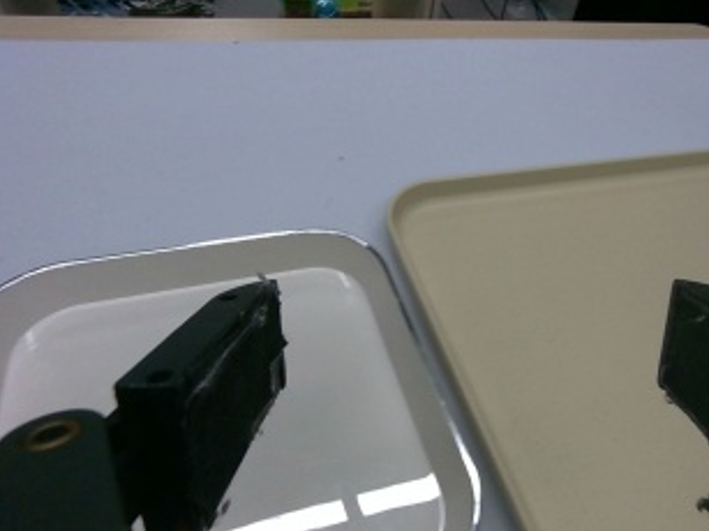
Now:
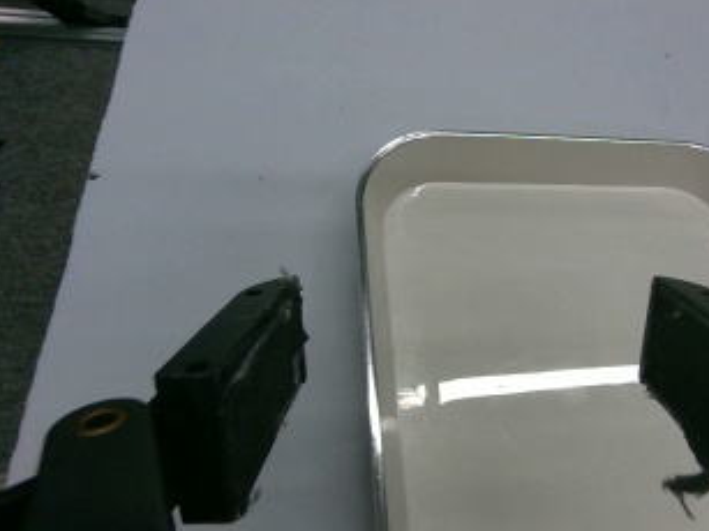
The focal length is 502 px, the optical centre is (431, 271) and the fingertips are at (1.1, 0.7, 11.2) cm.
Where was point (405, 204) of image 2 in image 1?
[41, 331]
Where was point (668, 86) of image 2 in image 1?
[333, 184]
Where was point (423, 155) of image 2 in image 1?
[59, 284]
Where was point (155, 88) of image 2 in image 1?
out of view
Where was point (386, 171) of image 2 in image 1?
[8, 307]
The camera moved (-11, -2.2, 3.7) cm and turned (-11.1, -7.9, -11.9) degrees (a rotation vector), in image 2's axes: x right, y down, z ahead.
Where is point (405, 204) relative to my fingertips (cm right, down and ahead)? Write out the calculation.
Same point in image 1: (41, 331)
Lens distortion: small
Without the rotation = (41, 331) rotated by (11.1, 7.9, 11.9) degrees = (144, 164)
Shift in x = 144 - 405 = -261 px
Pixels from centre = 144 - 431 = -287 px
Depth = (focal length × move right - pixels from centre × move ahead) / shift = (502 × (-11) - (-287) × 3.7) / (-261) = (-5522 - (-1061.9)) / (-261) = -4460.1 / (-261) = 17.1 cm
Right of the camera = (x - centre x) × depth / focal length = (405 - 431) × 17.1 / 502 = -0.9 cm
Down from the camera = (y - centre y) × depth / focal length = (204 - 271) × 17.1 / 502 = -2.3 cm
From the fingertips = (right, down, depth) - fingertips = (-0.9, -2.3, 17.1) - (1.1, 0.7, 11.2) = (-2.0, -3.0, 5.9) cm
Would closing now pinch that exact spot? no
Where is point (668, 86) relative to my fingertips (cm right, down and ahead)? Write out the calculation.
Same point in image 1: (333, 184)
Lens distortion: small
Without the rotation = (333, 184) rotated by (11.1, 7.9, 11.9) degrees = (431, 69)
Shift in x = 431 - 668 = -237 px
Pixels from centre = 431 - 431 = 0 px
Depth = (focal length × move right - pixels from centre × move ahead) / shift = (502 × (-11) - 0 × 3.7) / (-237) = (-5522 - 0) / (-237) = -5522 / (-237) = 23.3 cm
Right of the camera ≈ 11.1 cm
Down from the camera ≈ -8.7 cm
From the fingertips = (right, down, depth) - fingertips = (11.1, -8.7, 23.3) - (1.1, 0.7, 11.2) = (10.0, -9.4, 12.1) cm
Would closing now pinch that exact spot? no
